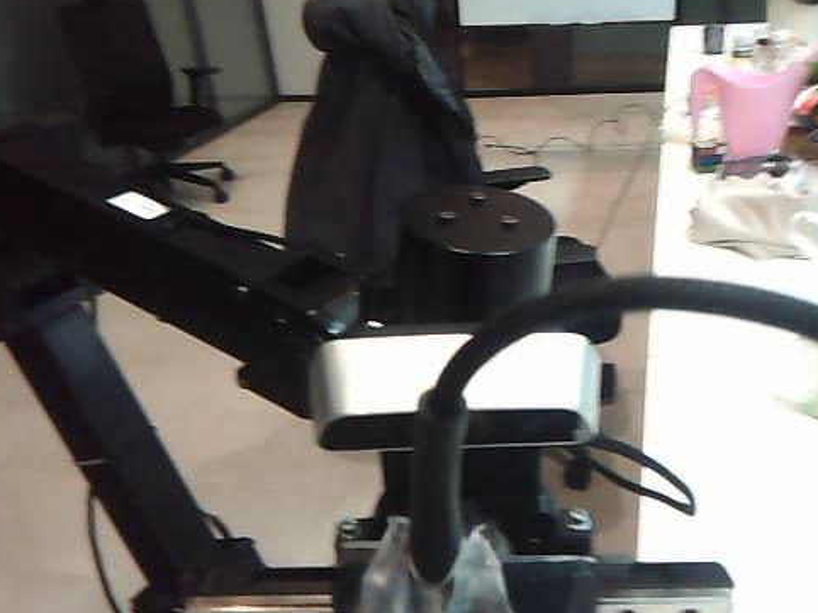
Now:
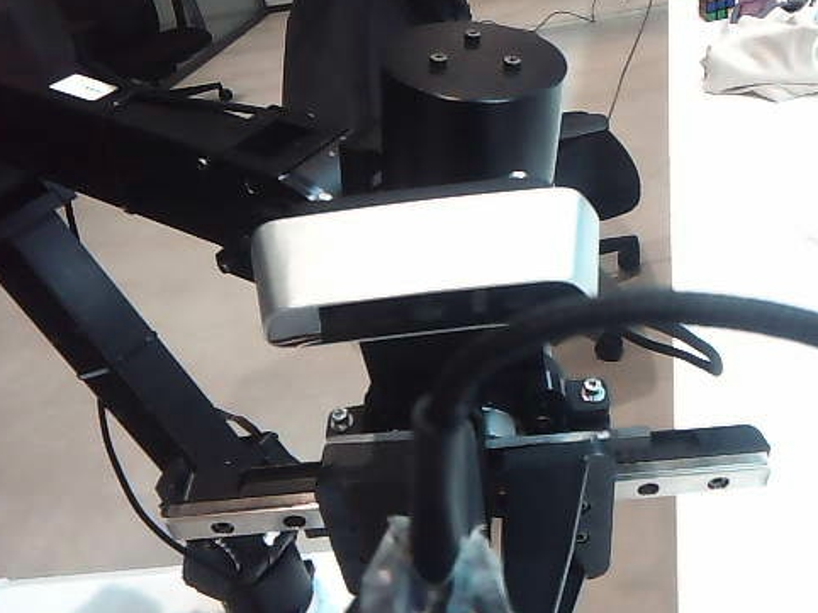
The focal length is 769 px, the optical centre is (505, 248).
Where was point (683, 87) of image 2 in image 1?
[669, 232]
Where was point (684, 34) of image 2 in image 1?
[675, 182]
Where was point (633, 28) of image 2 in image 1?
[627, 162]
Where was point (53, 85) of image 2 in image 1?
[111, 200]
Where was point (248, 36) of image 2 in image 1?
[256, 120]
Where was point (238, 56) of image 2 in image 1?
[244, 138]
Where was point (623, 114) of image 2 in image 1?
[611, 243]
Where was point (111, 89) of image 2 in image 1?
[164, 210]
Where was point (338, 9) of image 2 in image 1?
[355, 119]
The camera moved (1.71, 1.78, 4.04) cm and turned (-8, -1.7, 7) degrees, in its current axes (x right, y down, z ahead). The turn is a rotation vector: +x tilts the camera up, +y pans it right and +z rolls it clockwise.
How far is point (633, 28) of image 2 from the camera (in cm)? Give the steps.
Same point in image 1: (627, 162)
Lens distortion: small
Corrected for the turn = (627, 162) rotated by (8, 1.7, -7) degrees = (636, 34)
Shift in y = 34 - 28 = 6 px, too small to triangulate
Depth by eye ≈ 399.7 cm
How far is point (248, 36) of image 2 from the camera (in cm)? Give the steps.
Same point in image 1: (256, 120)
Lens distortion: small
Corrected for the turn = (256, 120) rotated by (8, 1.7, -7) degrees = (253, 39)
Shift in x = 253 - 248 = 5 px, too small to triangulate
Depth by eye ≈ 516.4 cm
